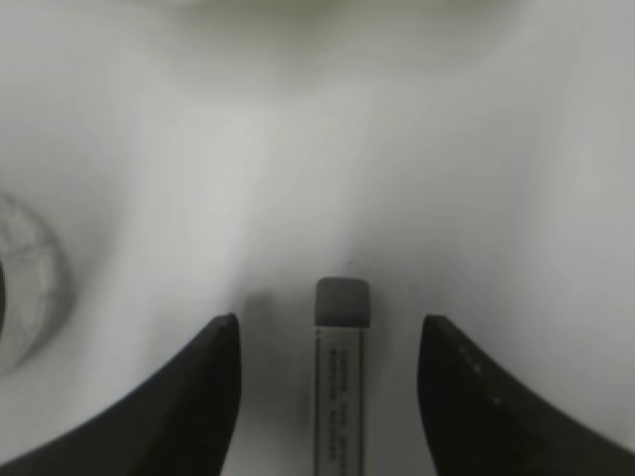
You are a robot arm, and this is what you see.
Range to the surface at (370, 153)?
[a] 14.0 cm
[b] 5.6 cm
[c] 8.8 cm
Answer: a
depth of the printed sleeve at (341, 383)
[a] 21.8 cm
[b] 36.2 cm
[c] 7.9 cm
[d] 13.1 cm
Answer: d
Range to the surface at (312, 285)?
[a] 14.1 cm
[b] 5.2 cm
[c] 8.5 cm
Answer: a
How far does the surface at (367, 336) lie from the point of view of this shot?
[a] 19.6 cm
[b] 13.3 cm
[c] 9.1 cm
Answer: b
